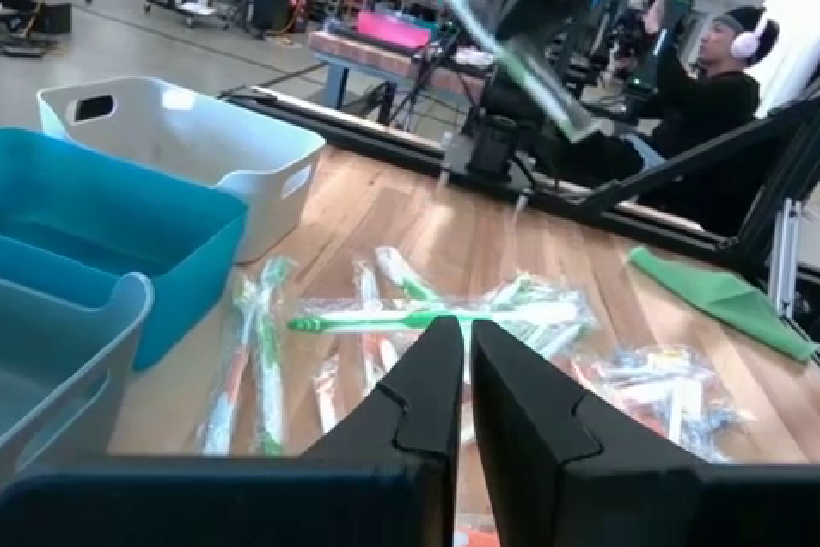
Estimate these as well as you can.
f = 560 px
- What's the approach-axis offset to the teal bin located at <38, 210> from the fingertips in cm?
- 30.4 centimeters
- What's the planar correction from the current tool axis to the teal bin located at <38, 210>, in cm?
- left by 29.3 centimeters; down by 5.4 centimeters
